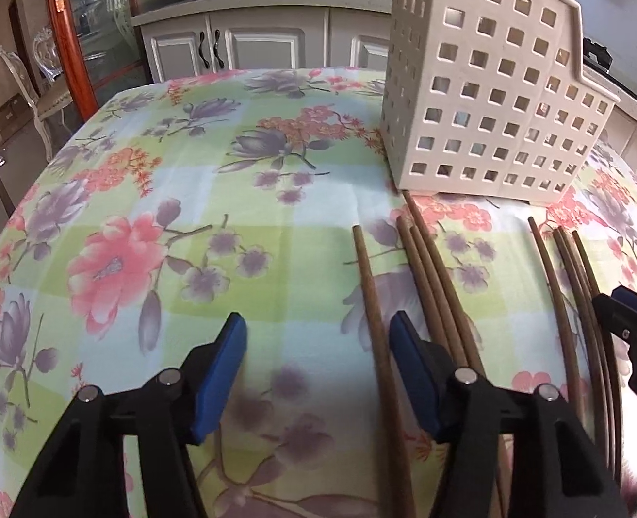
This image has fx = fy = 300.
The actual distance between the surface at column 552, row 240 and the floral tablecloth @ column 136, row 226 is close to 28.1 cm.
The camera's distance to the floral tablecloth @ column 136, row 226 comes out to 16.6 cm.
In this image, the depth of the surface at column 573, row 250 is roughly 15.8 cm.
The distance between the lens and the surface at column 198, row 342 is 12.5 cm.
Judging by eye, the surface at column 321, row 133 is 22.4 cm from the camera.
